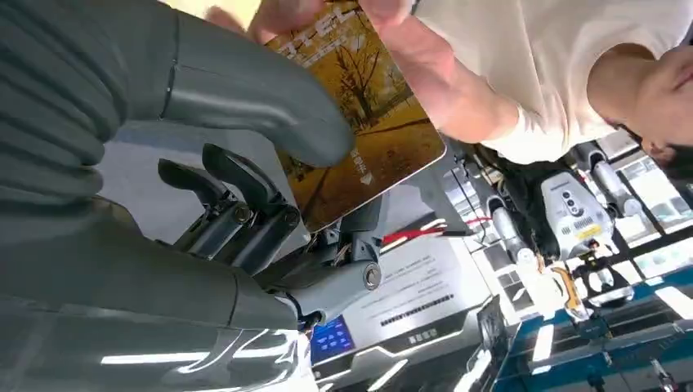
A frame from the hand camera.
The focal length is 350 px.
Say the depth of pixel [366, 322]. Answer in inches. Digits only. 312.5
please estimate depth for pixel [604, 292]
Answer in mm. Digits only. 1657
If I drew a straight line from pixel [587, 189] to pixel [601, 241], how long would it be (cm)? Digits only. 25.8
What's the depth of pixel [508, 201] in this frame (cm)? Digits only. 192.8
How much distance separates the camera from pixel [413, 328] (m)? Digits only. 7.406
